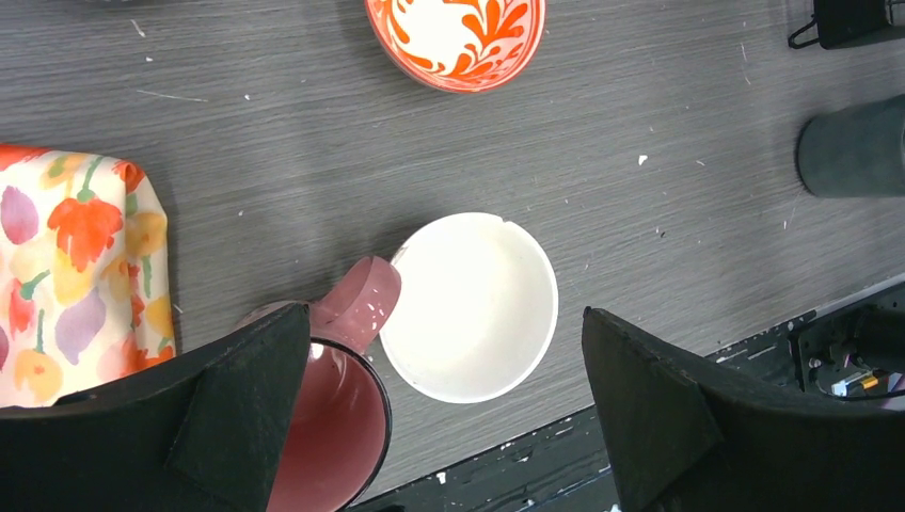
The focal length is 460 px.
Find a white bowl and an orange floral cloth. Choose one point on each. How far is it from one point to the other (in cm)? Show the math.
White bowl: at (466, 335), depth ≈ 32.1 cm
Orange floral cloth: at (85, 315), depth ≈ 22.8 cm
Offset across the image ≈ 19.5 cm
Depth offset = 32.1 - 22.8 = 9.3 cm
Straight-line distance = sqrt(offset across the image^2 + depth offset^2) = sqrt(19.5^2 + 9.3^2) = 21.6 cm
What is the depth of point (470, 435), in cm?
35.1
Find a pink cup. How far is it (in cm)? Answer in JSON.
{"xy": [337, 442], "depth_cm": 24.2}
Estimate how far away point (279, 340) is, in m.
0.122
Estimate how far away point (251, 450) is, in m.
0.106
